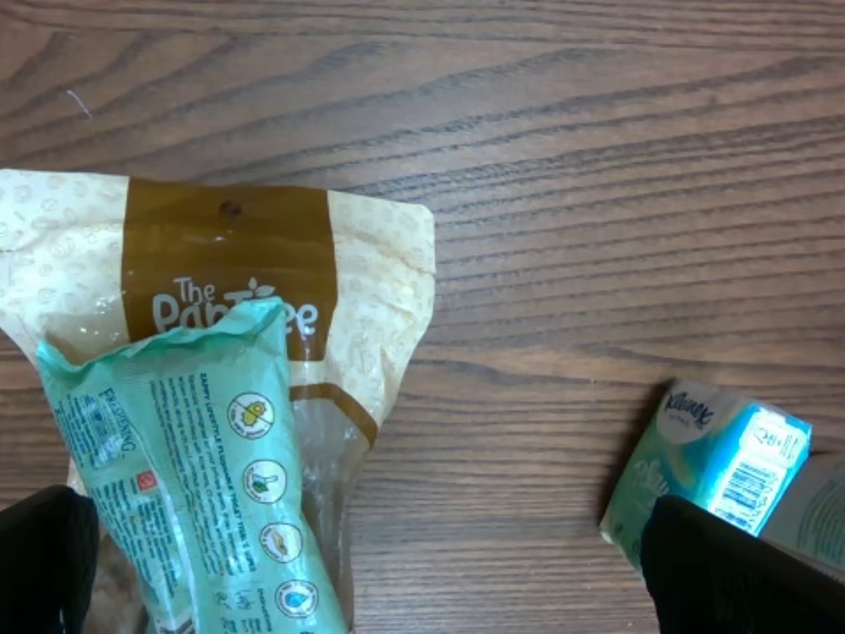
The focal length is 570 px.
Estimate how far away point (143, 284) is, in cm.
18.0
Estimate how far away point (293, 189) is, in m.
0.21
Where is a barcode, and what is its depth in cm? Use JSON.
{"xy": [740, 508], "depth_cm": 19.1}
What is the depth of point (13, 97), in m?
0.21
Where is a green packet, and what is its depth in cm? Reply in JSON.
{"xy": [173, 411], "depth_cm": 15.8}
